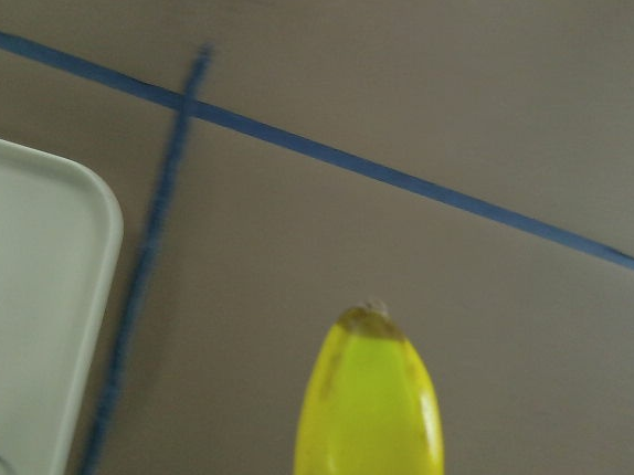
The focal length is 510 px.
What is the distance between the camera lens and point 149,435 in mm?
280

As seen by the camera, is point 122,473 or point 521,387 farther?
point 521,387

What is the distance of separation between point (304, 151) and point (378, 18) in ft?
0.32

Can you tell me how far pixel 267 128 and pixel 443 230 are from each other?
4.84 inches

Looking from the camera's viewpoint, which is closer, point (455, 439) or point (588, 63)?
point (455, 439)

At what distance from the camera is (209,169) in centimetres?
29.4

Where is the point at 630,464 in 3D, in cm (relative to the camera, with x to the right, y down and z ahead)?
(19.9, 14.5, 32.5)

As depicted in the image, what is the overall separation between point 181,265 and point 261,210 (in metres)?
0.05

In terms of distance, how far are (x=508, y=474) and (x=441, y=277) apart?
4.95 inches

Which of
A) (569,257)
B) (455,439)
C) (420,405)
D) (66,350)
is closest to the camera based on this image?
(420,405)

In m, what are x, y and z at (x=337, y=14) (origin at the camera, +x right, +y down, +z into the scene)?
(0.013, -0.136, 0.313)

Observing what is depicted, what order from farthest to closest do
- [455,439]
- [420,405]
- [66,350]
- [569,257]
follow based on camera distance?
[569,257]
[455,439]
[66,350]
[420,405]

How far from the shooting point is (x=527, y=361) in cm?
31.9

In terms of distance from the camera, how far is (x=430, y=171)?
316mm

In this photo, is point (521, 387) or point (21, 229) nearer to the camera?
point (21, 229)

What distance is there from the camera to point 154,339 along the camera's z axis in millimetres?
283

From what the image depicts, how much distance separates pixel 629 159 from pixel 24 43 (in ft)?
1.24

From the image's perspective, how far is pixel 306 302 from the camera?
0.980ft

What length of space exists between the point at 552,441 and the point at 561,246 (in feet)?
0.40

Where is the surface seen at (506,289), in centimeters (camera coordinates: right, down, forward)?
(11.8, 3.3, 32.0)

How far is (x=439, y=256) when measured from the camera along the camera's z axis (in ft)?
1.03

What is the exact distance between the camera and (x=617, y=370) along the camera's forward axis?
12.94 inches

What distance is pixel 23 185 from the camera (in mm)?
275
